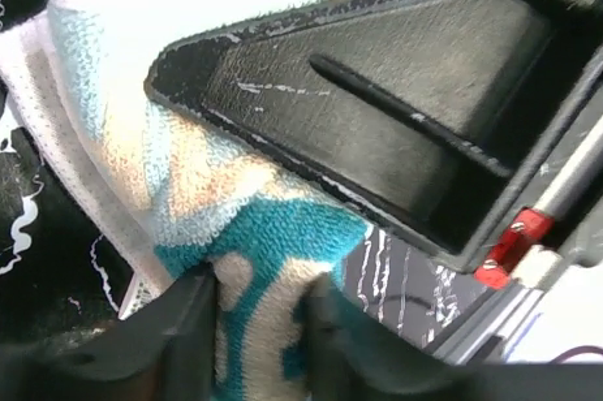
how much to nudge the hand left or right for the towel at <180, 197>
My estimate is 0.018 meters to the left.
